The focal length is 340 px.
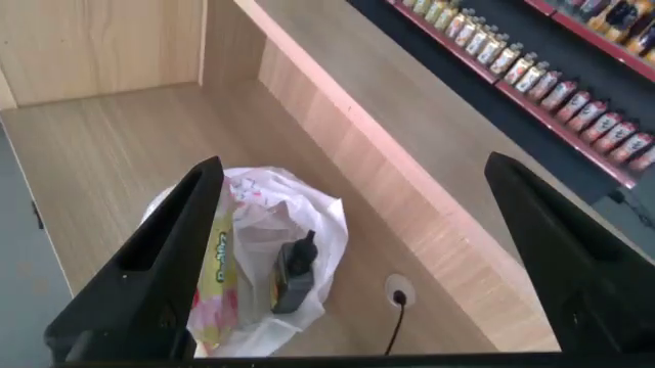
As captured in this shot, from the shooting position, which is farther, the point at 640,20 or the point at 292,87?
the point at 640,20

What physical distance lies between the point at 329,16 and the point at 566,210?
0.496m

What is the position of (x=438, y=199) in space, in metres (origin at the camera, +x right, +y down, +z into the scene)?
(0.119, 0.017, 0.352)

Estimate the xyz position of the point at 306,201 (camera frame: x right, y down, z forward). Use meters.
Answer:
(-0.025, 0.025, 0.451)

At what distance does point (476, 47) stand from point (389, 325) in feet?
5.573

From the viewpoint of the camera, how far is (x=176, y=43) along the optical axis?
23.83 inches

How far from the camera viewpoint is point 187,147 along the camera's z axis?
58.6cm

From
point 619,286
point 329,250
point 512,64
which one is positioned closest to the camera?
point 619,286

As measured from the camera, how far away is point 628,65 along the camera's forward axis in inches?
56.20

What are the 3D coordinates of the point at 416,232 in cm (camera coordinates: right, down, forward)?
(15.0, 8.1, 55.2)

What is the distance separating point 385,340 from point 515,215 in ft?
1.433

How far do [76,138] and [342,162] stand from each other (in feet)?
1.465

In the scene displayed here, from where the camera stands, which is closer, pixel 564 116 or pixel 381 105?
pixel 381 105

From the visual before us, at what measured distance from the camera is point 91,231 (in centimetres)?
45.9

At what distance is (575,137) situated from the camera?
1.523m

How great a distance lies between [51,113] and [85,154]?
109mm

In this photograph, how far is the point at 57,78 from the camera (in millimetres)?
542

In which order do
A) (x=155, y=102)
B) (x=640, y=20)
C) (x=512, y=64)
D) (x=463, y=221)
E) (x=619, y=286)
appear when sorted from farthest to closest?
(x=512, y=64)
(x=640, y=20)
(x=155, y=102)
(x=463, y=221)
(x=619, y=286)

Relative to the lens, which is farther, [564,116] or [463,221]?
[564,116]

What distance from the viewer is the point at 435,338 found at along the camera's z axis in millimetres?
503

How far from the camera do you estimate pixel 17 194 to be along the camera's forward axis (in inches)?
43.44

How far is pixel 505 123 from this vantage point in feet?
5.925

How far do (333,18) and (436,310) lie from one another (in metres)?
0.483
